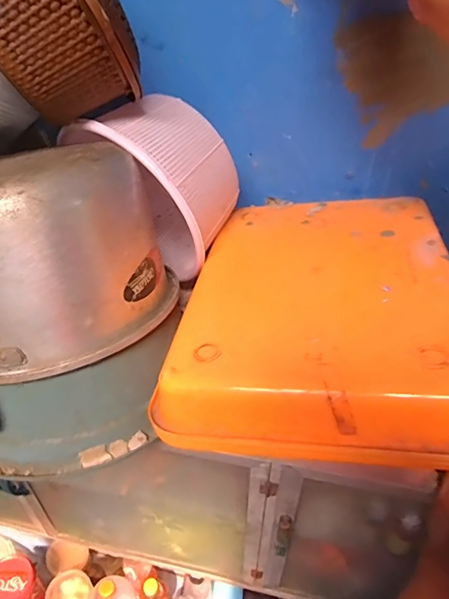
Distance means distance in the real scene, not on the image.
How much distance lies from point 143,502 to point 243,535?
13.2 cm

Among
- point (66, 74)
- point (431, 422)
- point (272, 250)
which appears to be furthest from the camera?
point (272, 250)

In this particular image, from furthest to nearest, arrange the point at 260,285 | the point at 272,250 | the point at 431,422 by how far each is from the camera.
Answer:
the point at 272,250
the point at 260,285
the point at 431,422

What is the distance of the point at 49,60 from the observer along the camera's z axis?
1.130 feet

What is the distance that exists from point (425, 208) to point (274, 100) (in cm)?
21.0

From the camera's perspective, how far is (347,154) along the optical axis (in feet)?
1.773

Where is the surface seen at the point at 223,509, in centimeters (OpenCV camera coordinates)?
(-0.2, 24.4, 49.9)

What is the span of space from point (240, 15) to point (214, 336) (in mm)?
344

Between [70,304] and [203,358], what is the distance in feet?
0.373

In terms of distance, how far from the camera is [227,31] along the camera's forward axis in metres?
0.486

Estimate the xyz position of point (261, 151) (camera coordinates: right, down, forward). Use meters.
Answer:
(0.045, -0.183, 0.558)

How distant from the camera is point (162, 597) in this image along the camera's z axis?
34.81 inches

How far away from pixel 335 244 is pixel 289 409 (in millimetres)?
215

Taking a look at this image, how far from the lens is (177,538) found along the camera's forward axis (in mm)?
590

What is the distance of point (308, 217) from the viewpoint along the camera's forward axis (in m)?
0.528

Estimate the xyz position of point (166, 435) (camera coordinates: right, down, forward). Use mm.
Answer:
(-48, 111, 350)

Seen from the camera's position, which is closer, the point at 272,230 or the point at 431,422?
the point at 431,422

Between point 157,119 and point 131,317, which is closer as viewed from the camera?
point 131,317

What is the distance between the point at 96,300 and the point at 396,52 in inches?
15.12

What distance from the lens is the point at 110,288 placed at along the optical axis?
36.2cm

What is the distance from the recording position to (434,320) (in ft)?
1.129

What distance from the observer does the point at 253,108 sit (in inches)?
20.87

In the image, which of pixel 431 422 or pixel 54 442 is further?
pixel 54 442
